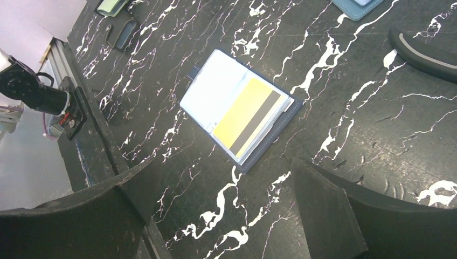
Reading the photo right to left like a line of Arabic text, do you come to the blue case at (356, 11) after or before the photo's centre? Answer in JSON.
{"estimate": "before"}
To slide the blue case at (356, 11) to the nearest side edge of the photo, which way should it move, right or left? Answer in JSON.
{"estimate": "right"}
